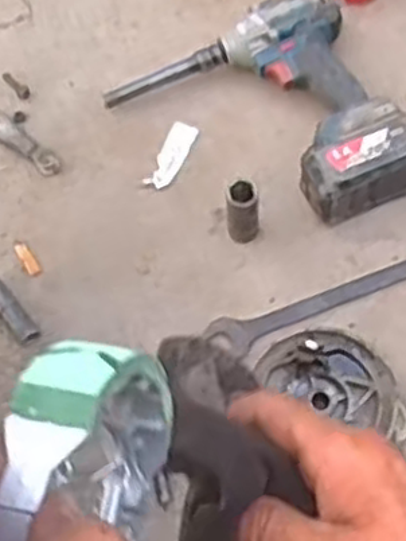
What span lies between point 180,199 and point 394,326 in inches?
9.47

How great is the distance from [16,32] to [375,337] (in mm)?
498

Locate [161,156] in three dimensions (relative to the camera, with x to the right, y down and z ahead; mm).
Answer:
(-40, -113, 879)

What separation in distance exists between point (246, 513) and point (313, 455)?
0.129 ft

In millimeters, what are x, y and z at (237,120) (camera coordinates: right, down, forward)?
(36, -155, 904)

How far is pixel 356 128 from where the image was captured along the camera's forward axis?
804mm

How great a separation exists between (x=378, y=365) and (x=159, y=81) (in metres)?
0.361

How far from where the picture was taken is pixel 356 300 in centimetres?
81.6

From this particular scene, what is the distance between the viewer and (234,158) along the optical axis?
0.886 metres

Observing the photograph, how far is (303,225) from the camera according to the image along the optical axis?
84.7 cm

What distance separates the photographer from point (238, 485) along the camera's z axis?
1.221 ft

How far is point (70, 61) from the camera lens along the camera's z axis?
935 mm

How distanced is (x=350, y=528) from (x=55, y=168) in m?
0.608

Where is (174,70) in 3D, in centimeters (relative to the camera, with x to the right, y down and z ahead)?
(-2.8, -20.0, 88.6)

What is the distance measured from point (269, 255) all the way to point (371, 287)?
0.333ft

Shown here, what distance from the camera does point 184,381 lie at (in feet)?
1.293

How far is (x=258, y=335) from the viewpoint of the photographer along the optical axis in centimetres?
79.8

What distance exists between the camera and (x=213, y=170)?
0.880 m
